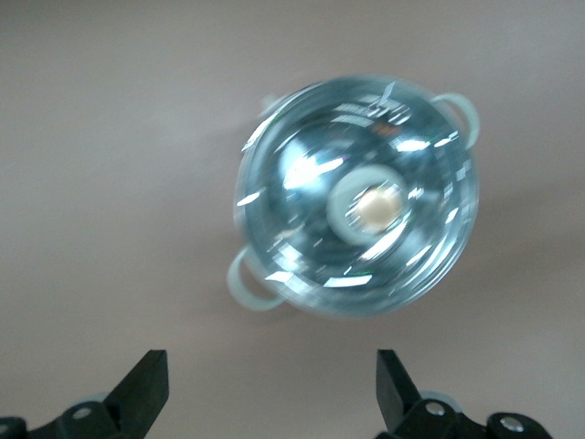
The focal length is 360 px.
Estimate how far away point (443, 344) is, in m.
0.538
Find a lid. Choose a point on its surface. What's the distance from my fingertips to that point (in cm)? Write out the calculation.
Where the fingertips would meet: pixel (273, 357), depth ≈ 16.4 cm
Lid: pixel (356, 198), depth ≈ 37.4 cm
Forward = object depth − fingertip depth = 37.4 − 16.4 = 21.0 cm
Right of the fingertips ≈ 7.5 cm
Down from the fingertips ≈ -8.8 cm
Straight-line distance = √(forward² + right² + down²) = √(21.0² + 7.5² + (-8.8)²) = 24.0 cm
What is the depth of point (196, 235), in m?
0.478
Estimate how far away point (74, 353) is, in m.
0.484
